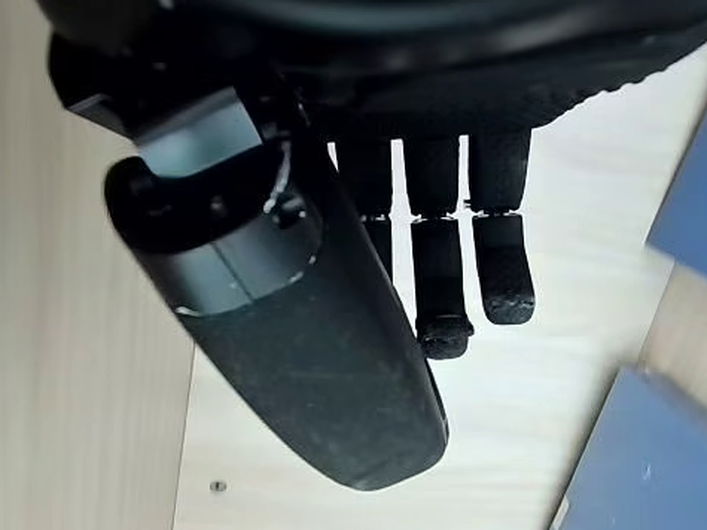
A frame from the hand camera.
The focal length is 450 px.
Find the distance between the spot at (238, 297) and the camera.
The spot at (238, 297) sits about 6.1 centimetres away.
Compared with the spot at (221, 106), is the spot at (506, 231) closer to the camera? True or false?
false
Quick one: depth of the spot at (697, 347)?
Its depth is about 33.0 centimetres.
If you stretched a string from the spot at (423, 124) straight to the spot at (238, 297), how long would it be?
About 4.2 centimetres apart.
How far is the spot at (578, 253) to the spot at (564, 203)?
That's roughly 4.3 centimetres.
Depth reading at the spot at (564, 203)?
I'd say 31.8 centimetres.
